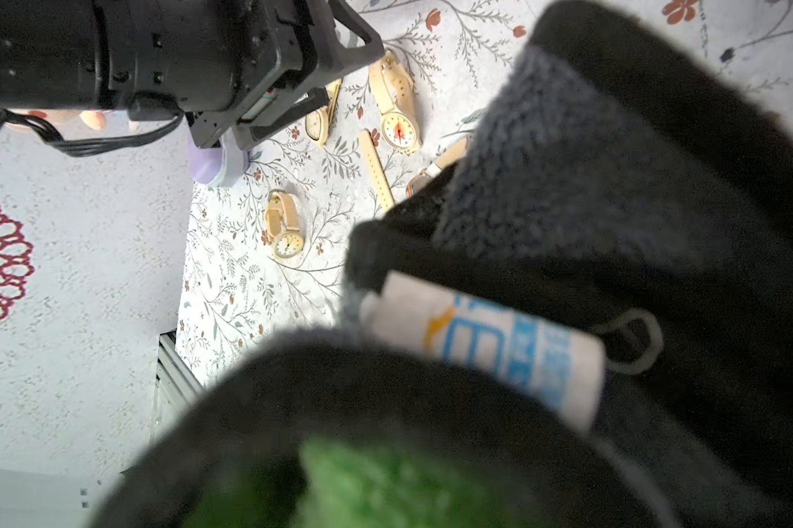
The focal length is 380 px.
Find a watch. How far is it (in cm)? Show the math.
Position in the image: (280, 215)
Edges: (275, 190), (290, 257)
Size in the image = sqrt((290 - 275)^2 + (257 - 190)^2) = 69 px
Actual size ≈ 7.5 cm
Distance from the camera = focal length * actual size / size in the image = 380 * 7.5 / 69 = 41.3 cm
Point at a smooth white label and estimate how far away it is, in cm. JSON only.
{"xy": [543, 358], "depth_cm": 5.9}
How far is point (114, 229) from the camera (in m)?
0.60
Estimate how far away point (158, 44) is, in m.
0.15
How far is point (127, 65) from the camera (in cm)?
14.4
